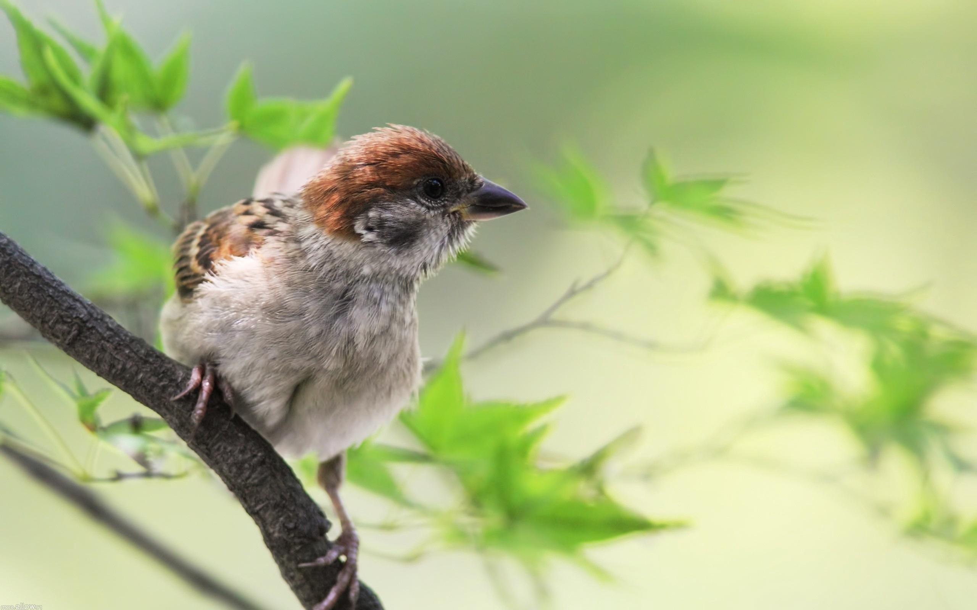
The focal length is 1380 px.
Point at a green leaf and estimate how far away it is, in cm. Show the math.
Position in the image: (283, 114)
Opposite edges: (226, 105), (334, 122)
Apparent size = √((334 − 226)² + (122 − 105)²) = 109 px
Real size ≈ 1.9 cm
Distance = focal length × real size / apparent size = 1380 × 1.9 / 109 = 24.1 cm
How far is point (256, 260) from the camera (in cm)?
23.4
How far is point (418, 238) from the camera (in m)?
0.24
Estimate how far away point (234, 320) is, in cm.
22.7
